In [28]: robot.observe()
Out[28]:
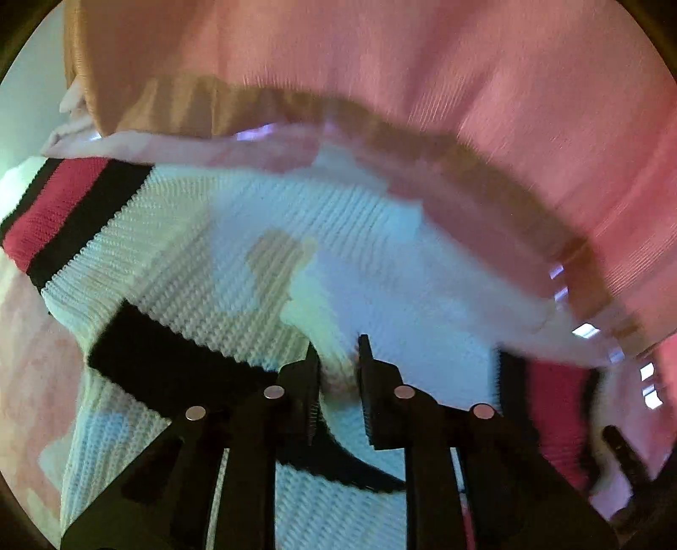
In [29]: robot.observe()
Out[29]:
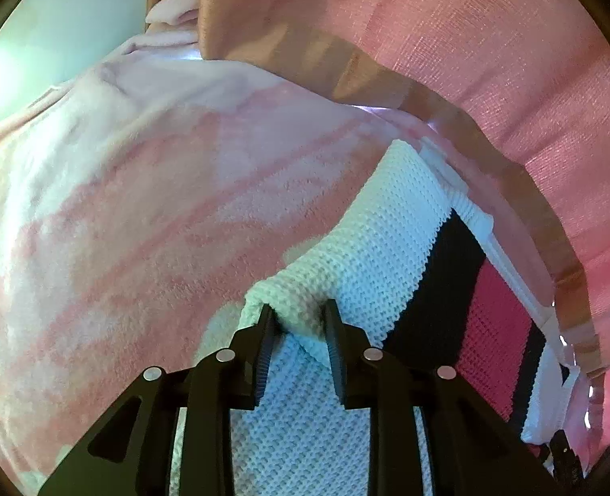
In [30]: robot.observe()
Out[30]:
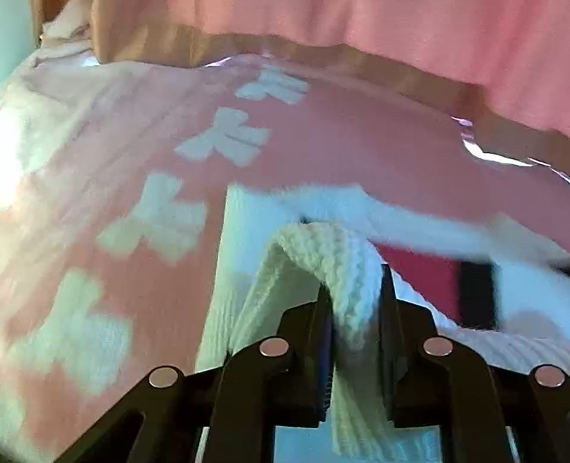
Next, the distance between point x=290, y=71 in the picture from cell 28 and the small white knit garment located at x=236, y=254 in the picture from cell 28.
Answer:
about 14.4 cm
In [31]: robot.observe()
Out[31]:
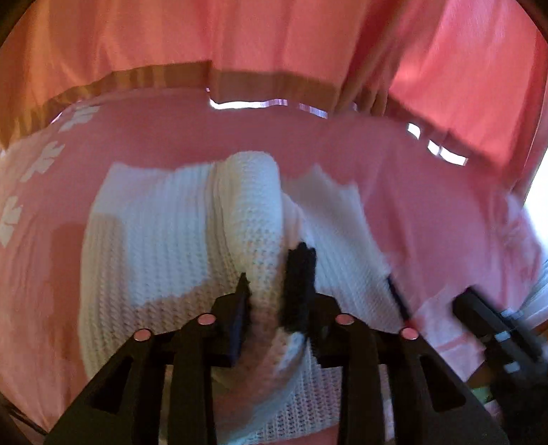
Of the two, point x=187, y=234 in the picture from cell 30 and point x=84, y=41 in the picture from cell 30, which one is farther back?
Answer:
point x=84, y=41 in the picture from cell 30
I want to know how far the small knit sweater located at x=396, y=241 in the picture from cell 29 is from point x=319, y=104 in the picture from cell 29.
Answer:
about 15.8 cm
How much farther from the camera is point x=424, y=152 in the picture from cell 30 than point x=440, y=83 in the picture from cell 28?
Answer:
32.6 cm
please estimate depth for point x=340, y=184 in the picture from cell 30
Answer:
about 41.5 cm
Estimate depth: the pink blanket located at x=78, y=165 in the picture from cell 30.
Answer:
about 37.0 cm
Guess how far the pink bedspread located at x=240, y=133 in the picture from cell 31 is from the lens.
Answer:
about 32.5 cm
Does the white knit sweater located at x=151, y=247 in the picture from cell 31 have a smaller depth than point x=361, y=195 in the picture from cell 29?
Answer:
yes
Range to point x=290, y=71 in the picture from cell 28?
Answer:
about 15.0 cm
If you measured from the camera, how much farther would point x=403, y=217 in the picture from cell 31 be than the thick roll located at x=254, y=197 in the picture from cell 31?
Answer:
about 15.5 cm
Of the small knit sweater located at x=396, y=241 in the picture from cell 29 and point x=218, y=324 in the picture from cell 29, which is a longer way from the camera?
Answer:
the small knit sweater located at x=396, y=241 in the picture from cell 29
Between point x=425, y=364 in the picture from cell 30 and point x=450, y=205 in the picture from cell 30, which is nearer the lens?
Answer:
point x=425, y=364 in the picture from cell 30
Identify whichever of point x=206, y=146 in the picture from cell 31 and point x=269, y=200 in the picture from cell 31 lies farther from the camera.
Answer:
point x=206, y=146 in the picture from cell 31
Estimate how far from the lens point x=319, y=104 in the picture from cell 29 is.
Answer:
about 21.2 cm
